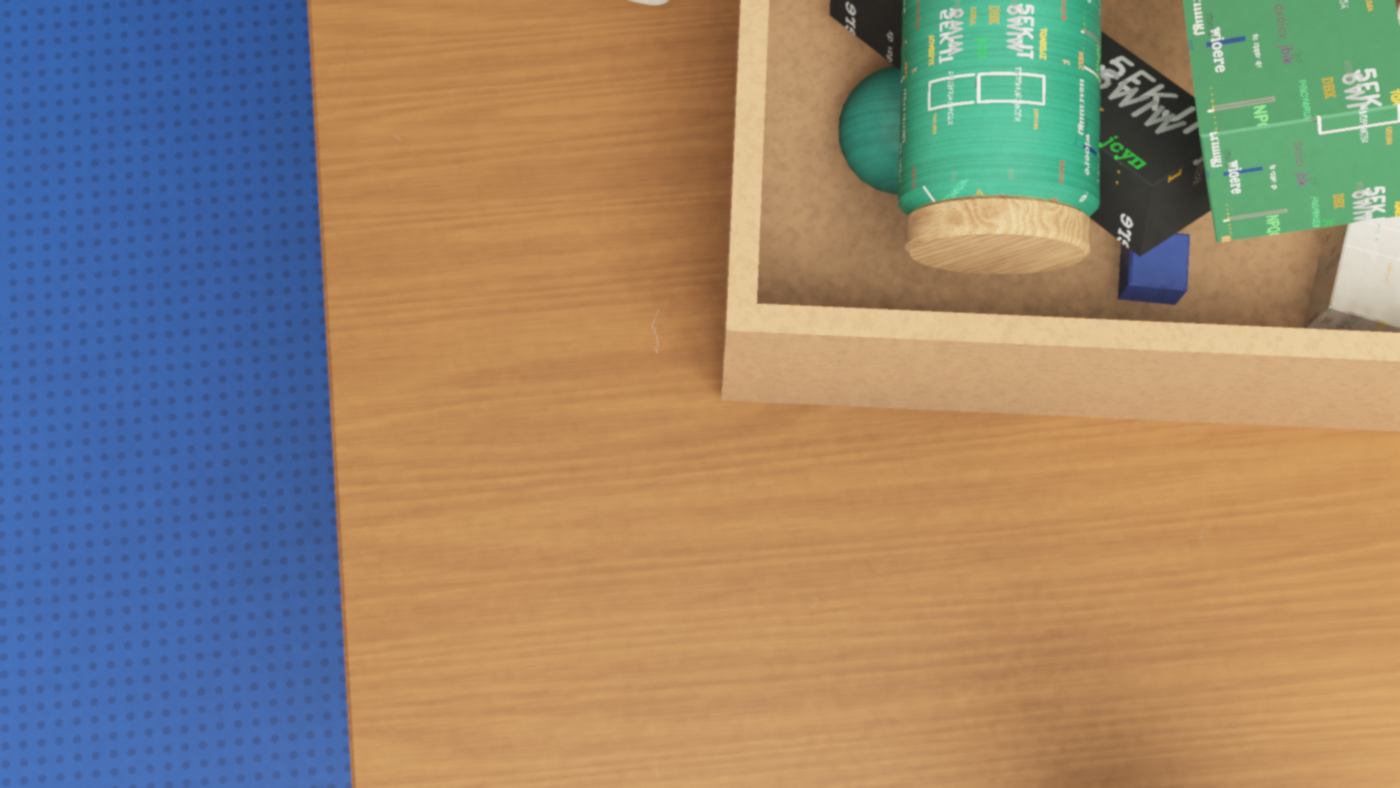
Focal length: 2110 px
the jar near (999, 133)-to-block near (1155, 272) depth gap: 12.4 centimetres
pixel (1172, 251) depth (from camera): 91.9 centimetres
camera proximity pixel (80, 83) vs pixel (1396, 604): Pixel (1396, 604)
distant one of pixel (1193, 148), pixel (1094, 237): Pixel (1094, 237)
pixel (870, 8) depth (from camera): 90.4 centimetres
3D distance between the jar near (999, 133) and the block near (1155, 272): 15.7 centimetres
